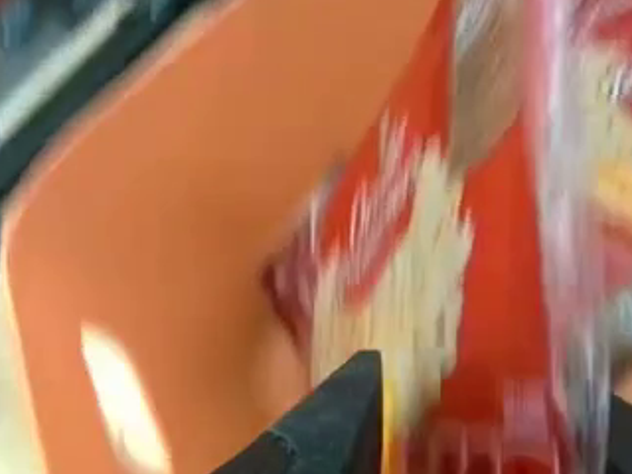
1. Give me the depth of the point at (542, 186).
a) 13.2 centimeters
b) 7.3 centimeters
b)
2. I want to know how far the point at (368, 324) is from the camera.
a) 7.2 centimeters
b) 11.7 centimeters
b)
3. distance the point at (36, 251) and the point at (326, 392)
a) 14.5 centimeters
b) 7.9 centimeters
a)
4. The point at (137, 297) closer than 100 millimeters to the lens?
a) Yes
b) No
b)
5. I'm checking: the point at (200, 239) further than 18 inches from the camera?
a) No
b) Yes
a)
